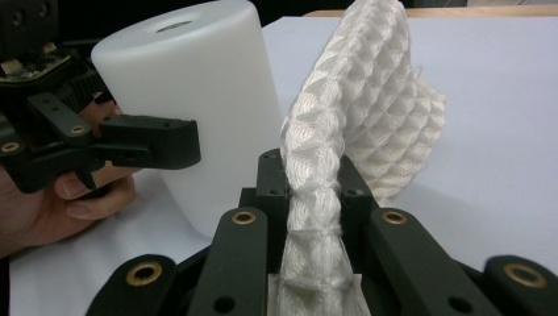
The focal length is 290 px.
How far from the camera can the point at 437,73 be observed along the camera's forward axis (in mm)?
266

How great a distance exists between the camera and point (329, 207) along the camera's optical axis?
0.07 m

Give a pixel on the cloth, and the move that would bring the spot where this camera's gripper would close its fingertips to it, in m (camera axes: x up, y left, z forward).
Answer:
[362, 119], offset (0.021, -0.024, -0.002)

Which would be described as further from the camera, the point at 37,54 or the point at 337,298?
the point at 37,54

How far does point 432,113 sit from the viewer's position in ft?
0.48

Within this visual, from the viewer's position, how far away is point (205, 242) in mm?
195

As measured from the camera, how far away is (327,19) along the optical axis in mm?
482

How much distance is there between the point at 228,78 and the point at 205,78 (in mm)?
11

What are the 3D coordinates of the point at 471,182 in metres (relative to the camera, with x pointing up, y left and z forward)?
(-0.015, -0.116, 0.170)

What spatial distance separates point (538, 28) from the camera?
272 millimetres

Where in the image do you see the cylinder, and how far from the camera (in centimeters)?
(198, 99), 13.7 centimeters

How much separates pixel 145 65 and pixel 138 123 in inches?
1.13

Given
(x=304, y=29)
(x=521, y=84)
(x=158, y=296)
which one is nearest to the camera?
(x=158, y=296)

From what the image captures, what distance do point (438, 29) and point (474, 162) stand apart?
0.23 metres

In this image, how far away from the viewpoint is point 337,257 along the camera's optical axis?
70 millimetres

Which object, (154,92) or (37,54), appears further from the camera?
(37,54)

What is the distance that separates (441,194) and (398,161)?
0.168ft

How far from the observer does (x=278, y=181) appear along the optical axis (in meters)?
0.09

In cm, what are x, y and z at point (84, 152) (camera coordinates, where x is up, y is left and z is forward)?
(0.3, 9.7, 14.3)
